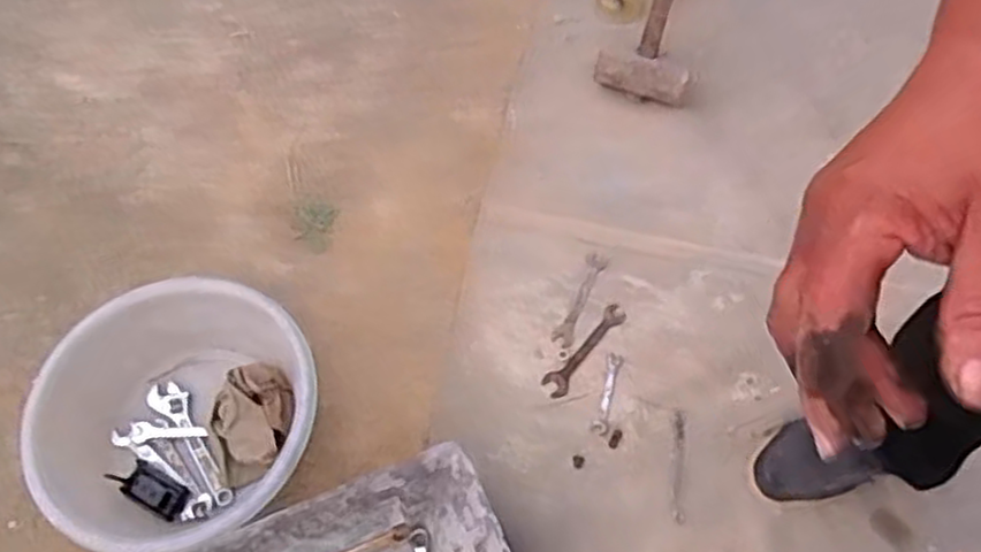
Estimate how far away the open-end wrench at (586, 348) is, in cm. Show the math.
Edge pixels: (624, 312), (550, 395)
Physical size parallel to the image plane ≈ 15.1 cm
Apparent size = √((624 - 550)² + (395 - 312)²) = 111 px
Focal length ≈ 830 px
Depth = focal length × physical size / apparent size = 830 × 15.1 / 111 = 112.9 cm
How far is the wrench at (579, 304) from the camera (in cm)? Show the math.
Edge pixels: (601, 254), (560, 347)
Physical size parallel to the image plane ≈ 14.2 cm
Apparent size = √((601 - 560)² + (347 - 254)²) = 102 px
Depth = focal length × physical size / apparent size = 830 × 14.2 / 102 = 115.5 cm
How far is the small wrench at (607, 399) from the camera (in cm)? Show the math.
Edge pixels: (617, 354), (598, 435)
Physical size parallel to the image plane ≈ 10.9 cm
Apparent size = √((617 - 598)² + (435 - 354)²) = 83 px
Depth = focal length × physical size / apparent size = 830 × 10.9 / 83 = 109.0 cm
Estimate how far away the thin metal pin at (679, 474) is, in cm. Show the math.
Edge pixels: (678, 410), (678, 523)
Physical size parallel to the image plane ≈ 14.3 cm
Apparent size = 523 - 410 = 113 px
Depth = focal length × physical size / apparent size = 830 × 14.3 / 113 = 105.0 cm
